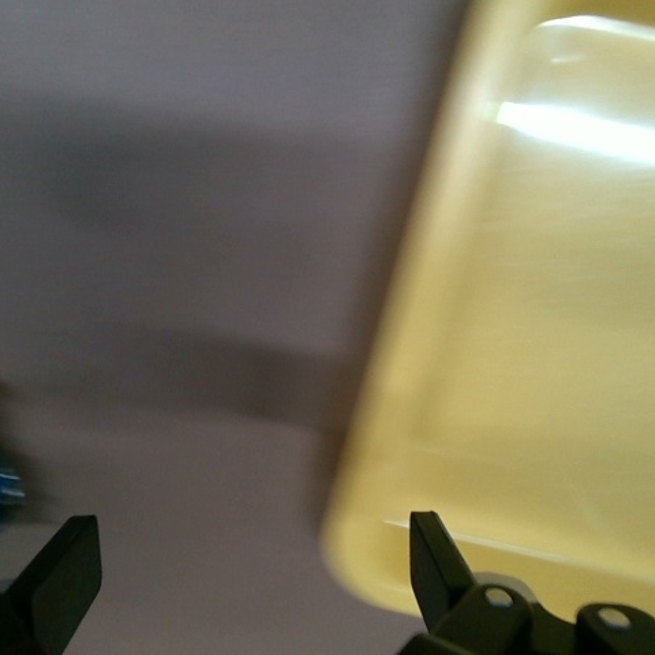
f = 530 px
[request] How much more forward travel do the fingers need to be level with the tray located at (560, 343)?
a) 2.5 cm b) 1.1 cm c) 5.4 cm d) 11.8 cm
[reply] c) 5.4 cm
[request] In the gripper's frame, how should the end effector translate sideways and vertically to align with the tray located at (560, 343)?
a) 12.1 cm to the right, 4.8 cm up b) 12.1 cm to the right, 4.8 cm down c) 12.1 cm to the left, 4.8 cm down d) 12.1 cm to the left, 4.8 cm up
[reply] a) 12.1 cm to the right, 4.8 cm up
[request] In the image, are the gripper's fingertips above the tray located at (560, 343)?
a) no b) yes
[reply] a) no
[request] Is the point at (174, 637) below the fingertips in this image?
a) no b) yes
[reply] b) yes
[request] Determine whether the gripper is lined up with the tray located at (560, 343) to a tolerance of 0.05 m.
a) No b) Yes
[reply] a) No
